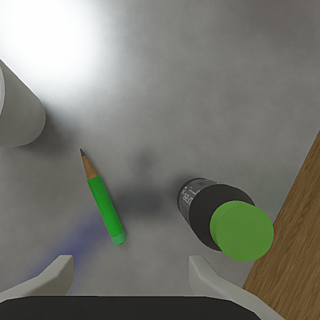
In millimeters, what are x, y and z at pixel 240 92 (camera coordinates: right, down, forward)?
(76, -64, 255)

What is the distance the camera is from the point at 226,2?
0.254 metres

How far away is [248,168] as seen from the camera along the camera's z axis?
0.837ft

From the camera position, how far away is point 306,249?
113.0 centimetres

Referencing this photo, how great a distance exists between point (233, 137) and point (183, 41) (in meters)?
0.102

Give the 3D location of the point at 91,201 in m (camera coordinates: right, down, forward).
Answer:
(-0.065, 0.040, 0.246)

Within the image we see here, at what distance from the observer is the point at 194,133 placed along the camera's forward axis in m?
0.252

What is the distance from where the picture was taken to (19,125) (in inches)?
7.26

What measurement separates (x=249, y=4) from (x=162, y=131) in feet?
0.479

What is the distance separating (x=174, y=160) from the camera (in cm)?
25.1

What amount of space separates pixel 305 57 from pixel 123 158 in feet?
0.645

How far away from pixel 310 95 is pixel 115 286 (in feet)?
0.848

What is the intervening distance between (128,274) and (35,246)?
9.3 cm

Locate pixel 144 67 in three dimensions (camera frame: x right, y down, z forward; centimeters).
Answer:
(-1.5, -8.8, 24.9)

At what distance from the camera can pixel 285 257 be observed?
112.5 centimetres

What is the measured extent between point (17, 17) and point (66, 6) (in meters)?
0.049

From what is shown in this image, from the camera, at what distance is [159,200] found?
250 mm

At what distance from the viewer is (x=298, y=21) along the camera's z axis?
258mm
